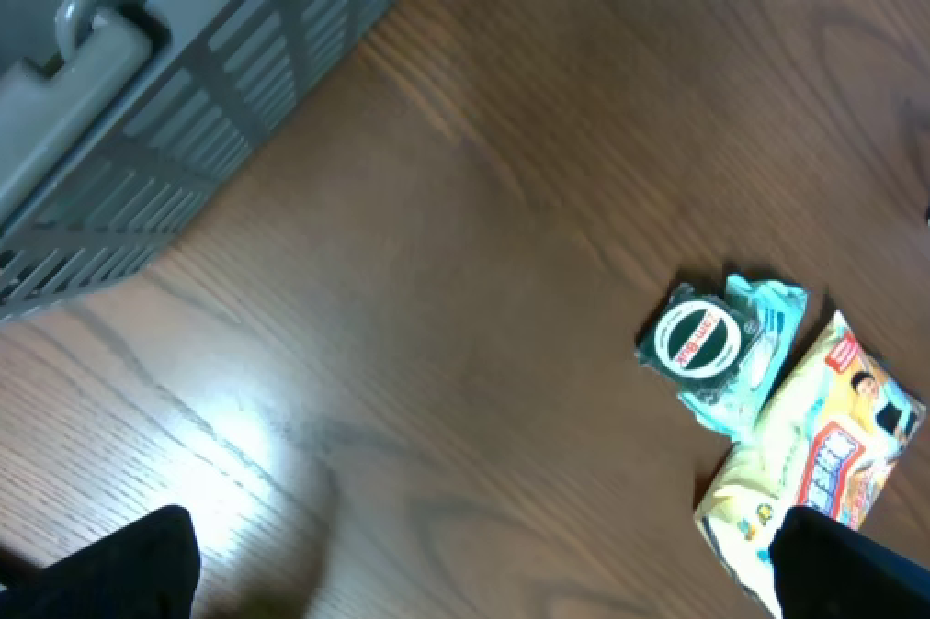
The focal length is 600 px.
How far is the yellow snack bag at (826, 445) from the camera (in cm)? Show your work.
Physical span: about 18.6 cm
Endpoints: (731, 572), (883, 371)
Apparent span = sqrt((883 - 731)^2 + (572 - 371)^2) = 252 px
Depth = focal length * physical span / apparent span = 600 * 18.6 / 252 = 44.3 cm
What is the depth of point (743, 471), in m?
0.43
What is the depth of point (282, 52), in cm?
24.6
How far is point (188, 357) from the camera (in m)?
0.39
